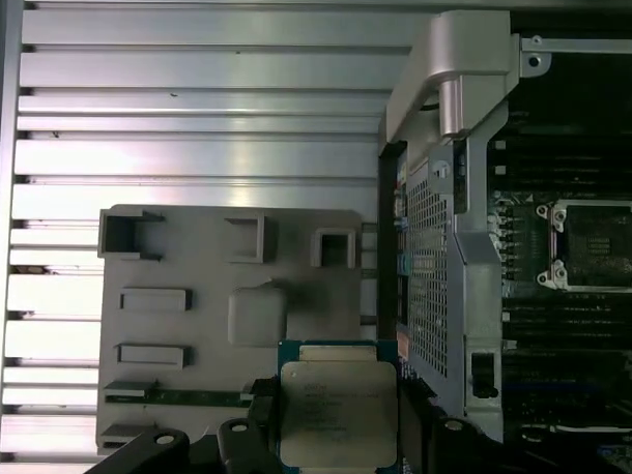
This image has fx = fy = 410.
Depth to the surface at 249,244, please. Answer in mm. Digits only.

345

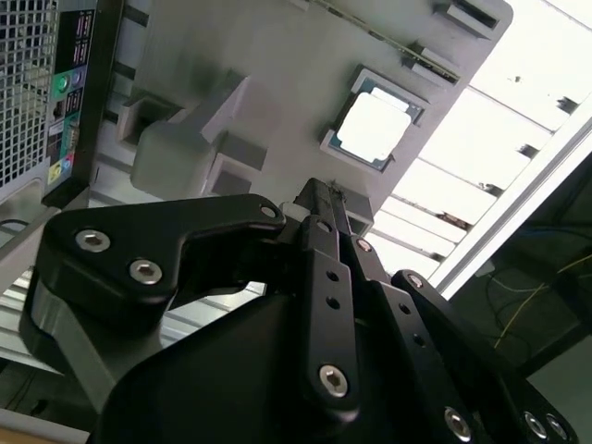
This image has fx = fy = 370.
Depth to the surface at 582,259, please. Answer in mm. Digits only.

1309

